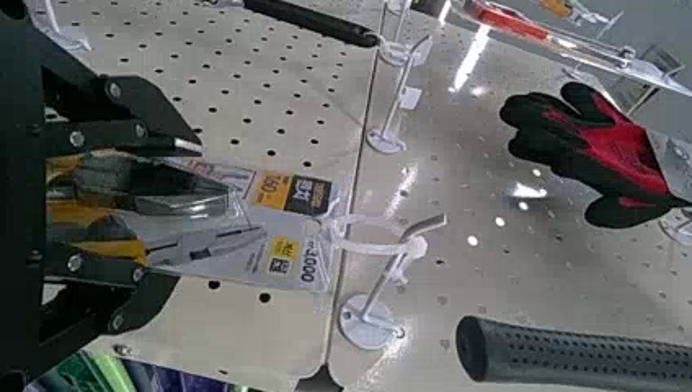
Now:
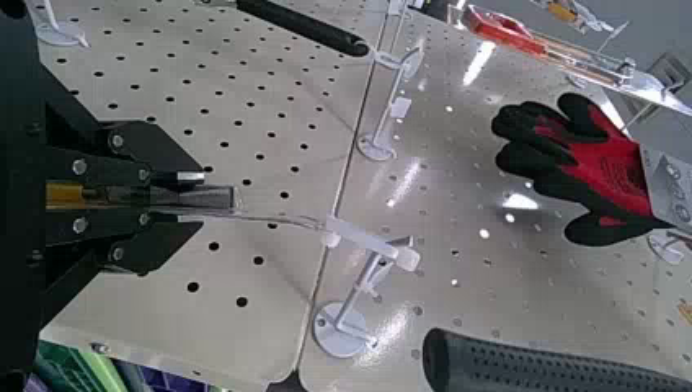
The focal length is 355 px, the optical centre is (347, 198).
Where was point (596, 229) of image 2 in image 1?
[617, 210]
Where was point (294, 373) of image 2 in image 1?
[324, 366]
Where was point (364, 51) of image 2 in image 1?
[374, 42]
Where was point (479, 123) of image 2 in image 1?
[484, 115]
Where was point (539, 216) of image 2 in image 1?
[552, 203]
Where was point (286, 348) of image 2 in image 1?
[313, 342]
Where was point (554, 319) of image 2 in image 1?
[577, 304]
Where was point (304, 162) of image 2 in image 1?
[316, 157]
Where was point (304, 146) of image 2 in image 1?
[314, 141]
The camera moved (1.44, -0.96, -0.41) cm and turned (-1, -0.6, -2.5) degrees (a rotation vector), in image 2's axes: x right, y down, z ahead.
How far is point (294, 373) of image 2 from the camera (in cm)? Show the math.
Match in image 1: (324, 366)
Lens distortion: small
With the camera's turn undone = (324, 366) rotated by (1, 0.6, 2.5) degrees = (321, 357)
Shift in x = 321 − 294 = 27 px
Pixels from centre = 321 − 347 = -26 px
Depth = (focal length × move right − pixels from centre × move ahead) / shift = (355 × 1.44 − (-26) × (-0.41)) / 27 = (511.2 − 10.66) / 27 = 500.54 / 27 = 18.5 cm
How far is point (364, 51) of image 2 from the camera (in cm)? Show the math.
Match in image 1: (374, 42)
Lens distortion: small
With the camera's turn undone = (374, 42) rotated by (1, 0.6, 2.5) degrees = (385, 36)
Shift in x = 385 − 364 = 21 px
Pixels from centre = 385 − 347 = 38 px
Depth = (focal length × move right − pixels from centre × move ahead) / shift = (355 × 1.44 − 38 × (-0.41)) / 21 = (511.2 − (-15.58)) / 21 = 526.78 / 21 = 25.1 cm
